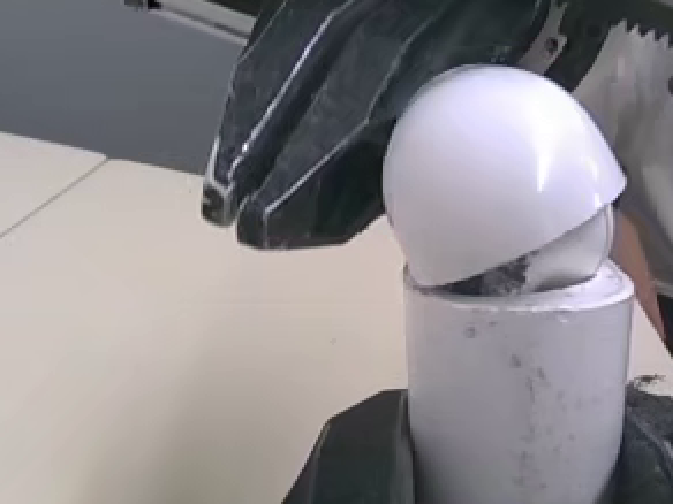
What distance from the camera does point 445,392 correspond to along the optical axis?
7.9 cm

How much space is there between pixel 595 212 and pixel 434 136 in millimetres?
15

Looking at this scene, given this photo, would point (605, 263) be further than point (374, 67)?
No

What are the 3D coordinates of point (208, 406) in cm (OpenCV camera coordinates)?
(-5.1, 6.2, 36.6)

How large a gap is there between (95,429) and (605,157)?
0.292 meters

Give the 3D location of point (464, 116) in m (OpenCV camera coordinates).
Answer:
(0.011, -0.012, 0.080)

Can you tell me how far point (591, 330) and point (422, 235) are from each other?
1.7cm

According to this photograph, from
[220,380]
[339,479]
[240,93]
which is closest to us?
[339,479]

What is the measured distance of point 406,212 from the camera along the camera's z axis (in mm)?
81

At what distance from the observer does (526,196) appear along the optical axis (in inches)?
2.95

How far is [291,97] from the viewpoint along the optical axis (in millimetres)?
115

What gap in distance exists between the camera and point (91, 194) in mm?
586

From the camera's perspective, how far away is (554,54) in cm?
16.7

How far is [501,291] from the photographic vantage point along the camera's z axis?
0.250 ft

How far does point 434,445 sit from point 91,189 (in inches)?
21.36

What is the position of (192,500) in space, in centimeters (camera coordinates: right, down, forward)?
(-4.9, 8.4, 30.7)

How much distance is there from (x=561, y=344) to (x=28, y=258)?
1.434ft

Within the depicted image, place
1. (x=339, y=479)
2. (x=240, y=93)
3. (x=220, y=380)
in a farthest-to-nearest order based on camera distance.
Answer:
(x=220, y=380)
(x=240, y=93)
(x=339, y=479)

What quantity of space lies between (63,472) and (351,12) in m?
0.227

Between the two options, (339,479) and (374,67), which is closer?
(339,479)

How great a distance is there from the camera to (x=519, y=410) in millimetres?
76

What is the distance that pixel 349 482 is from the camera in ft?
0.242
